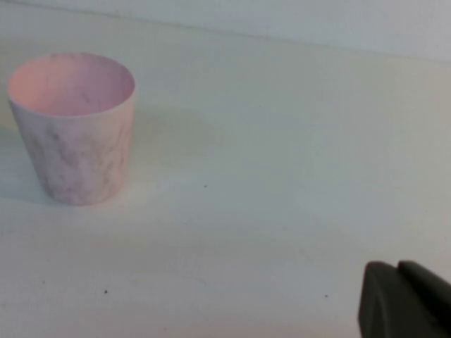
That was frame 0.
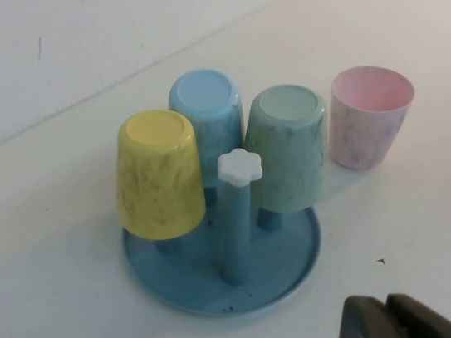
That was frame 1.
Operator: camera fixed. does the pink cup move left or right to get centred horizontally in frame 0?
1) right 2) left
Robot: 1)
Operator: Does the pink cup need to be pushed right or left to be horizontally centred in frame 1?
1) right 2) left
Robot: 2)
